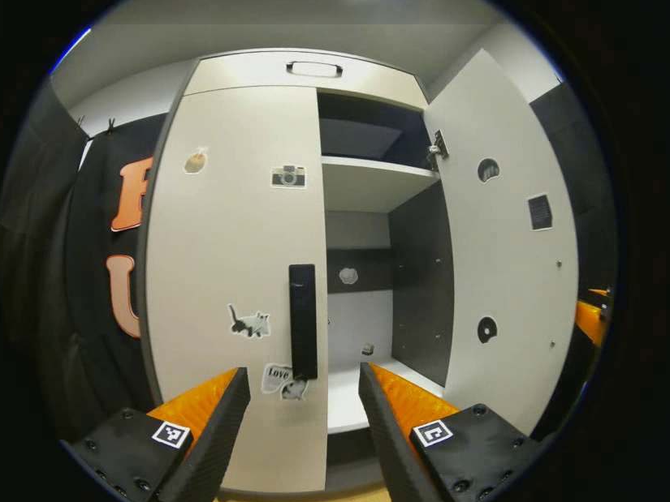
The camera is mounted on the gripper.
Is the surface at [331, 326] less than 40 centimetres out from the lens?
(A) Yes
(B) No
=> (B) No
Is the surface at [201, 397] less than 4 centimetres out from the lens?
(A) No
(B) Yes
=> (A) No
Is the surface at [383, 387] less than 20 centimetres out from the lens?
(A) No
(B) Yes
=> (B) Yes
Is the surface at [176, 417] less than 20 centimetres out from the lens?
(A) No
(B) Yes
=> (B) Yes
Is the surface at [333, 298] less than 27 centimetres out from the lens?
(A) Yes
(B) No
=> (B) No
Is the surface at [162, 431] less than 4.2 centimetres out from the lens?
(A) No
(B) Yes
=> (A) No
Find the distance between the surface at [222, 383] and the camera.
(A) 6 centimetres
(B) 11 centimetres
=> (B) 11 centimetres
